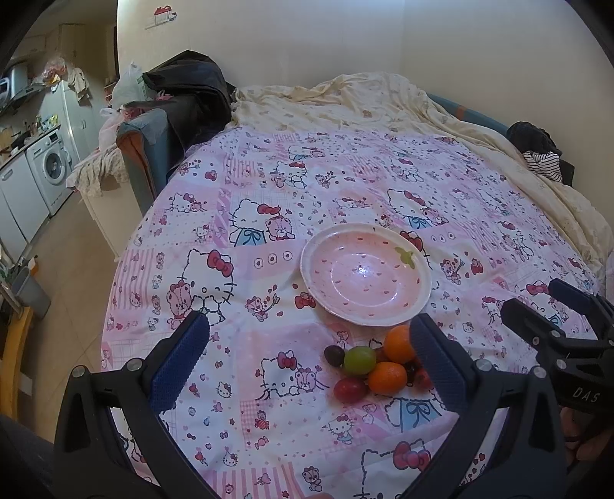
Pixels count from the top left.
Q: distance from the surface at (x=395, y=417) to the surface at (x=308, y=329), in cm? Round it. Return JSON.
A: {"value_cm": 14}
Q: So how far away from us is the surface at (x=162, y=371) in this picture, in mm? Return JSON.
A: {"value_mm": 62}
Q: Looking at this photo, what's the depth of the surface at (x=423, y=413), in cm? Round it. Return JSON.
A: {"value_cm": 18}
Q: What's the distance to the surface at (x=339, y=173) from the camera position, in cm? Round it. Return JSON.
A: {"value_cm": 57}
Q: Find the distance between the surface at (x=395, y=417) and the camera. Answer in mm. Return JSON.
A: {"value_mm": 180}
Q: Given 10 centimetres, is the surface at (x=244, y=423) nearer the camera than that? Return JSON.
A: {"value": false}
